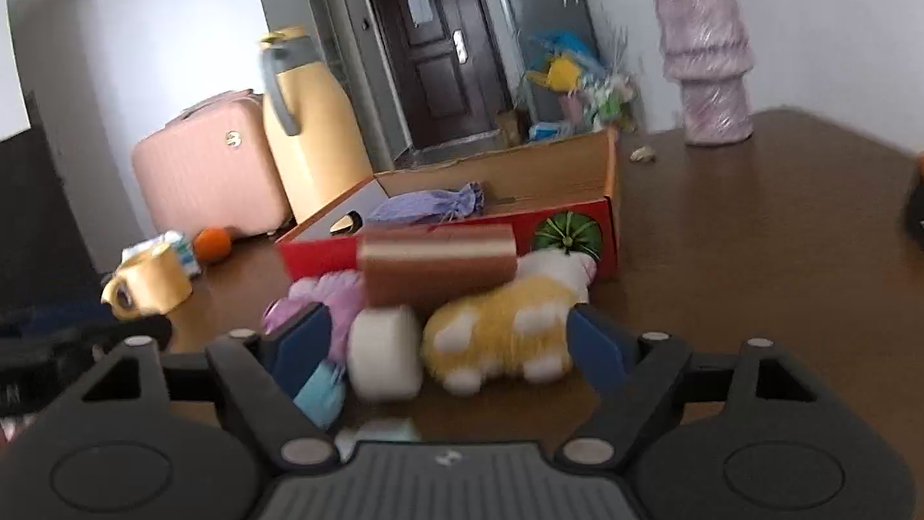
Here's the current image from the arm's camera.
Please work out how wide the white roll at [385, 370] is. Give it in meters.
Approximately 0.047 meters
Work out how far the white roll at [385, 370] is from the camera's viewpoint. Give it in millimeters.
Approximately 288 millimeters
